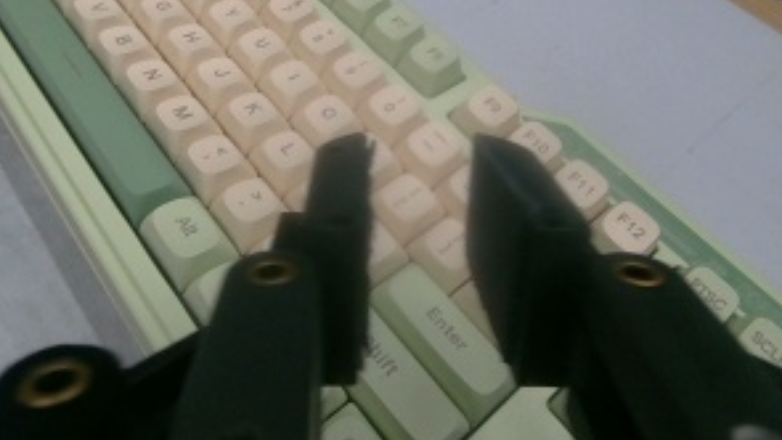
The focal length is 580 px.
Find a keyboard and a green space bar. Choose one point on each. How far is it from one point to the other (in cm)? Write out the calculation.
Keyboard: pixel (189, 41), depth: about 19.2 cm
Green space bar: pixel (141, 178), depth: about 15.7 cm
Offset in the image plane: about 4.5 cm
Depth offset = 19.2 - 15.7 = 3.5 cm
Total distance = sqrt(offset in the image plane^2 + depth offset^2) = sqrt(4.5^2 + 3.5^2) = 5.7 cm
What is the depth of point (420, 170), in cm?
17.6
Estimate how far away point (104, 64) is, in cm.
18.6
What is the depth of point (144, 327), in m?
0.14
